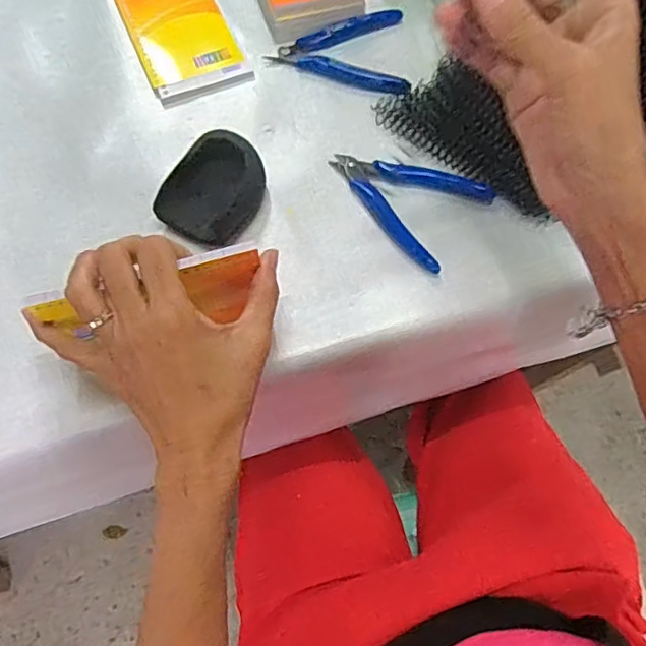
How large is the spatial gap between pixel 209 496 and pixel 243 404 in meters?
0.06

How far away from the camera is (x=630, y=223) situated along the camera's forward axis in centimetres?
28.5

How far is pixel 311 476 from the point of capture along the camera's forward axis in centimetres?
57.3

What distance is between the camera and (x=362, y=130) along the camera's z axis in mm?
475

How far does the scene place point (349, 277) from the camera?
1.387 feet

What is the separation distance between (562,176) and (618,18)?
0.07 meters

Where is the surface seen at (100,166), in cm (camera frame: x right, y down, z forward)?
(-17.0, -11.9, 45.8)

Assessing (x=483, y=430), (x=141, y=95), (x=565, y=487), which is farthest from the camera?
(x=483, y=430)

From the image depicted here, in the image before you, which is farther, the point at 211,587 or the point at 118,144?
the point at 118,144

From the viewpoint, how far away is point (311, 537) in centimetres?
52.0

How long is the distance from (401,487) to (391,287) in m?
0.31

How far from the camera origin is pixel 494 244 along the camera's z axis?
440 mm

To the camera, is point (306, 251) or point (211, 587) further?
point (306, 251)

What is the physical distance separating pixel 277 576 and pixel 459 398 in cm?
27.4

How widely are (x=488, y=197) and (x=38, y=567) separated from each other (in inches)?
39.62

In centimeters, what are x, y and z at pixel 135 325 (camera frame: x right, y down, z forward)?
(-10.1, 0.2, 32.1)

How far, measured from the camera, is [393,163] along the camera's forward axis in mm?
462

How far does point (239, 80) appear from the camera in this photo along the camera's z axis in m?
0.49

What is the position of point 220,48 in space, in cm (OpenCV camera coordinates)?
(-8.5, -22.7, 50.0)

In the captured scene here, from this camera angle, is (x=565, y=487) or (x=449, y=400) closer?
(x=565, y=487)

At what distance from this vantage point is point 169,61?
489 millimetres

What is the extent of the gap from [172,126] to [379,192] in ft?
0.57

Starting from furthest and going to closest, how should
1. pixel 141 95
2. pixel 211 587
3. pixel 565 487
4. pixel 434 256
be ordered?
pixel 565 487, pixel 141 95, pixel 434 256, pixel 211 587
